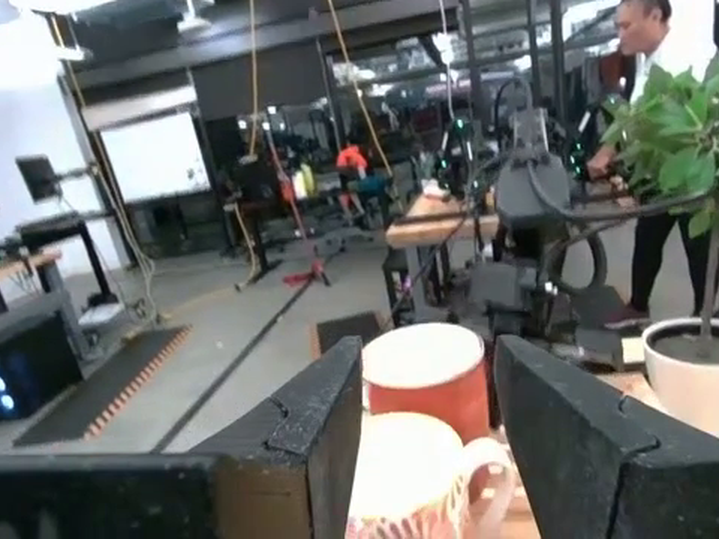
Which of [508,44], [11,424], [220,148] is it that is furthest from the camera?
[220,148]

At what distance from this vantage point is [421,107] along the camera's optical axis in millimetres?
4899

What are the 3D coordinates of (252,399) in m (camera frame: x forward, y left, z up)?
(2.649, 0.576, -0.702)

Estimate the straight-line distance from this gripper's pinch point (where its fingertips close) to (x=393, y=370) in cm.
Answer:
24.7

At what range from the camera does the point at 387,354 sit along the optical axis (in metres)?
0.377

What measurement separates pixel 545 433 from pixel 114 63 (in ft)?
19.994

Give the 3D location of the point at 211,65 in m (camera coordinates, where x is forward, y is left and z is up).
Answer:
(5.054, 1.507, 2.097)

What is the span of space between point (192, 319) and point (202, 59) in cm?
275.4

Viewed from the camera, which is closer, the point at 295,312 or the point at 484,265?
the point at 484,265

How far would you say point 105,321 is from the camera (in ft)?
13.137

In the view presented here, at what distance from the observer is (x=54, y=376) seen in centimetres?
307.7

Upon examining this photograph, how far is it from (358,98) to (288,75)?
2.475 feet

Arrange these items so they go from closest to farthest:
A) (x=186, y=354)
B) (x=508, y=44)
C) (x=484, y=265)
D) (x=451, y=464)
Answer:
1. (x=451, y=464)
2. (x=484, y=265)
3. (x=186, y=354)
4. (x=508, y=44)

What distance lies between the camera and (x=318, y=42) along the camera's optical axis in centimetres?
489.7

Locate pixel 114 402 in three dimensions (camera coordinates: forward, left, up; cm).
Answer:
(291.2, 144.1, -78.3)

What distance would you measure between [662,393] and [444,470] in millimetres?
459

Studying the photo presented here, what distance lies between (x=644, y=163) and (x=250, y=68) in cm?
509.1

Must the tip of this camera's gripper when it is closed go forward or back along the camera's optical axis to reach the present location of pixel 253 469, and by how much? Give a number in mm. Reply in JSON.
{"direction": "back", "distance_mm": 65}

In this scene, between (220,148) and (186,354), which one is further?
(220,148)

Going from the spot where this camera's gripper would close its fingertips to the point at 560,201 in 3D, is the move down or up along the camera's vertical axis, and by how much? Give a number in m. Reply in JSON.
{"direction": "up", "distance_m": 0.080}

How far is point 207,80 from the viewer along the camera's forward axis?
200.42 inches

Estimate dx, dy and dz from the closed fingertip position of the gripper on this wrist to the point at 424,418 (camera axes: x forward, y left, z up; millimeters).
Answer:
(199, -26, -75)

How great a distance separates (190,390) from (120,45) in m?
4.033

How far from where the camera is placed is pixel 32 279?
3.646m

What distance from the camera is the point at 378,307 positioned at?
11.836 ft

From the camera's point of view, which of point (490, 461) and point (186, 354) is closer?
point (490, 461)

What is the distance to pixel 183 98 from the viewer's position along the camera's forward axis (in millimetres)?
5155
